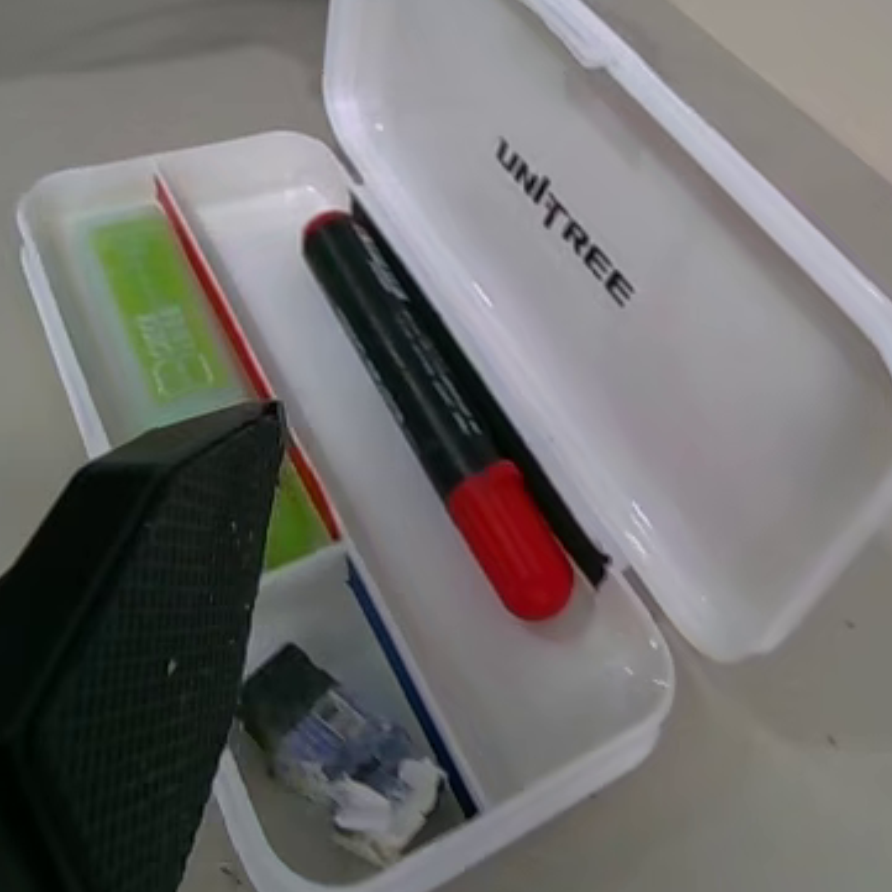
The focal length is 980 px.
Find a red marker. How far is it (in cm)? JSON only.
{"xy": [522, 559], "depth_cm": 20.6}
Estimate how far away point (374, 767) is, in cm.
17.7
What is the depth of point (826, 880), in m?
0.185
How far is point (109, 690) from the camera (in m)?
0.063
